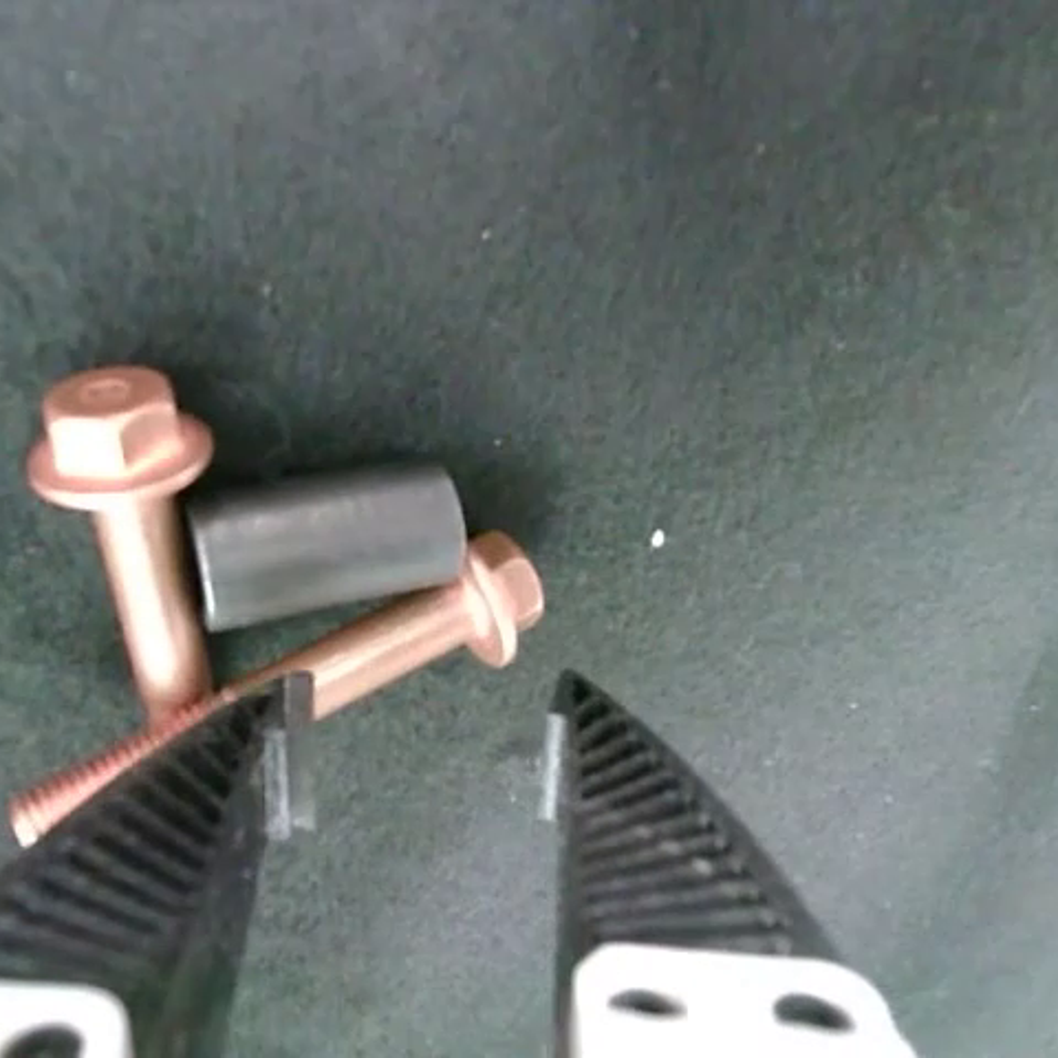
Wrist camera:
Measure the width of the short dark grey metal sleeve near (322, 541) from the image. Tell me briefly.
1.8 cm
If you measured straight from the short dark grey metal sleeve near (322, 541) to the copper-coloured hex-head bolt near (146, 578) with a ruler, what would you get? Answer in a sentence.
I'd say 2.4 cm.
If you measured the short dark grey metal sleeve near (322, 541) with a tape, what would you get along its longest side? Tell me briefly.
Best guess, 3.8 cm.
